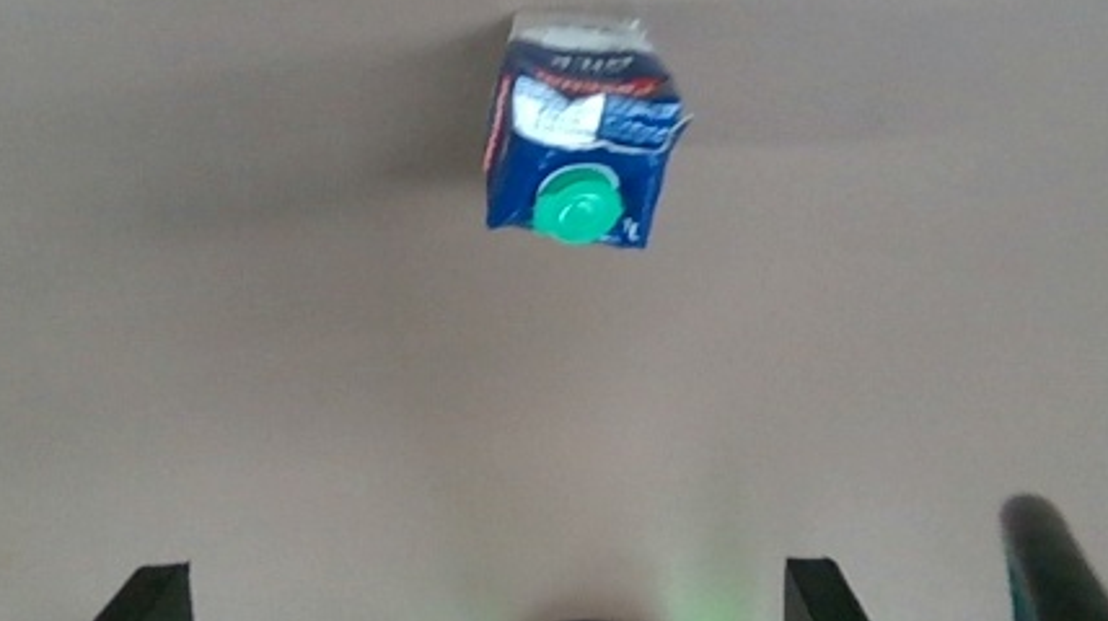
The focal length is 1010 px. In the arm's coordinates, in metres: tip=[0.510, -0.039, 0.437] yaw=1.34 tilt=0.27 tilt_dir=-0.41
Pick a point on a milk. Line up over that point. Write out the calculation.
Milk: pixel (586, 143)
Where the gripper would land: (548, 146)
Offset right in the image ≈ 0.014 m
Offset up in the image ≈ 0.000 m
Image right, in the arm's axes = (cos(yaw), sin(yaw)) = (cos(1.34), sin(1.34)) = (0.229, 0.973)
Image up, in the arm's axes = (-sin(yaw), cos(yaw)) = (-0.973, 0.229)
Move = offset right × image right + offset up × image up = 0.014 × (0.229, 0.973) + 0.000 × (-0.973, 0.229) = (0.003, 0.014) m
Target = tip + move = (0.510, -0.039) + (0.003, 0.014) = (0.513, -0.025) m
Distance to move = √(0.003² + 0.014²) = 0.014 m
Already lined up (within 0.02 m)? 0.014 < 0.02, so yes
